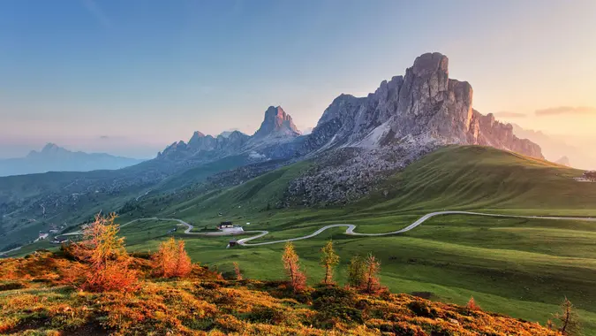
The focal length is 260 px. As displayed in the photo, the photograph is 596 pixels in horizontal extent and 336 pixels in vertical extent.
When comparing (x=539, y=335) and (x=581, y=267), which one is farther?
(x=581, y=267)

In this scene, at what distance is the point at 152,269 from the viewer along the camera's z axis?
6444cm

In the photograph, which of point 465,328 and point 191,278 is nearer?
point 465,328

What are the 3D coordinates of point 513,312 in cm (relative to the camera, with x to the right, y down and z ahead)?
(4240, 2841, 5119)

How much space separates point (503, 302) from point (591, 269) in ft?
83.5

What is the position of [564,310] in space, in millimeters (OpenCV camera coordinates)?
(43600, 23316, 42531)

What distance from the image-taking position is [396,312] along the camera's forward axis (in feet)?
120

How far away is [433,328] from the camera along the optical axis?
31422 mm

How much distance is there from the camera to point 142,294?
107 ft

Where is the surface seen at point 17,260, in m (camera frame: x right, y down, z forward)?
(-65.74, 21.60, 60.91)

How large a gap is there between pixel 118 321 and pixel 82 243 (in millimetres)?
13674

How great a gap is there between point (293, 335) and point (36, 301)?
27.6 m

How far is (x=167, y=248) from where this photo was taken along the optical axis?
60.1 m

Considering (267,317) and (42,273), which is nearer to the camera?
(267,317)

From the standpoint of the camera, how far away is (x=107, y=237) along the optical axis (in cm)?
3269

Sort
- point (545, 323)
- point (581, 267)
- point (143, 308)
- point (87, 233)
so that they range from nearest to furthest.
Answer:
point (143, 308) < point (87, 233) < point (545, 323) < point (581, 267)

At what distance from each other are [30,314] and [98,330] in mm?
7086

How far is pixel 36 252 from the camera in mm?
73750

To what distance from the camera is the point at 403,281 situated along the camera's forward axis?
71.6 m

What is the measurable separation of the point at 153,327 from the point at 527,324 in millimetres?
52474

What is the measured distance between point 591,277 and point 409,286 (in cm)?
3870

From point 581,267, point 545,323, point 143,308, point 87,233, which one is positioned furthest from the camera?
point 581,267

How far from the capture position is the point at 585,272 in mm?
59969
